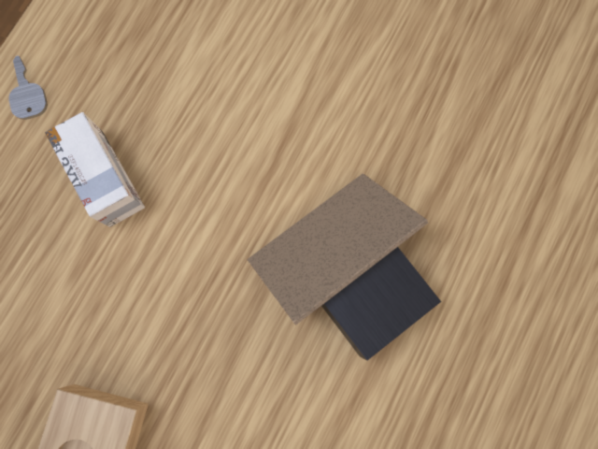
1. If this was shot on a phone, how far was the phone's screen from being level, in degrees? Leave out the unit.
10
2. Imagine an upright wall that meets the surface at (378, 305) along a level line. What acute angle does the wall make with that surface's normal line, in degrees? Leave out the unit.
0
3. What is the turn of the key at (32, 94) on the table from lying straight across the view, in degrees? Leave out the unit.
73
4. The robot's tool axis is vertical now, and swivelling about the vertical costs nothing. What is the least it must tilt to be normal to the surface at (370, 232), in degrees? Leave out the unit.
41
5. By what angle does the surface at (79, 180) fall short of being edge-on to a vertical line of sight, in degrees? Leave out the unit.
90
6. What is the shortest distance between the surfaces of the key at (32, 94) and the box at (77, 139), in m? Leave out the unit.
0.037
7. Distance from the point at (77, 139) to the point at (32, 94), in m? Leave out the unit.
0.080
